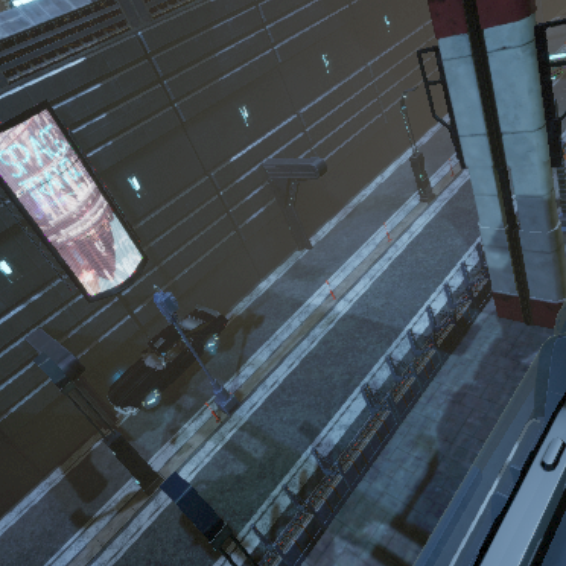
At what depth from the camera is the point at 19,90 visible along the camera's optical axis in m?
15.7

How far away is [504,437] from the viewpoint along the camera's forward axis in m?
12.8

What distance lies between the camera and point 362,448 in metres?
13.4

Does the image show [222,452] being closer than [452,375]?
No

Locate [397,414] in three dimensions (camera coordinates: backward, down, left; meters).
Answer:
(-14.16, 3.75, -3.33)

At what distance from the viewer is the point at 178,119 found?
19.5m

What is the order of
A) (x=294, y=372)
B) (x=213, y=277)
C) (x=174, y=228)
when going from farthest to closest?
(x=213, y=277) → (x=174, y=228) → (x=294, y=372)

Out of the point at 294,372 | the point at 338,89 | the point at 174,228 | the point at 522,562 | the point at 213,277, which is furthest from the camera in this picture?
the point at 338,89

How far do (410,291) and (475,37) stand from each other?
10193mm

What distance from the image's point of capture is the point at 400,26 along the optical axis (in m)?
27.7

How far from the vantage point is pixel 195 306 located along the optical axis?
20.8 metres

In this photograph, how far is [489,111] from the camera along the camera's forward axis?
37.8ft

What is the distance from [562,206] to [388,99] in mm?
13481

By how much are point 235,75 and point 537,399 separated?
55.6 feet

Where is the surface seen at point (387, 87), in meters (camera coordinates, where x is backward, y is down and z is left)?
(-27.80, -11.49, -6.12)

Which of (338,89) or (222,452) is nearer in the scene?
(222,452)

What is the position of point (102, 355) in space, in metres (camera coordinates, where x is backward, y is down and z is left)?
(-19.16, 2.74, 6.96)

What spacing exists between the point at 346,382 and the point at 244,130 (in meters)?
12.2

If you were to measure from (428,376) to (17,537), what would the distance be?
14.6 m

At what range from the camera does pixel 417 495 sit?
12527mm

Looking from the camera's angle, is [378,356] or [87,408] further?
[87,408]

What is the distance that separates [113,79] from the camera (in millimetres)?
17528

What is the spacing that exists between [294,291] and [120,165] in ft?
29.7
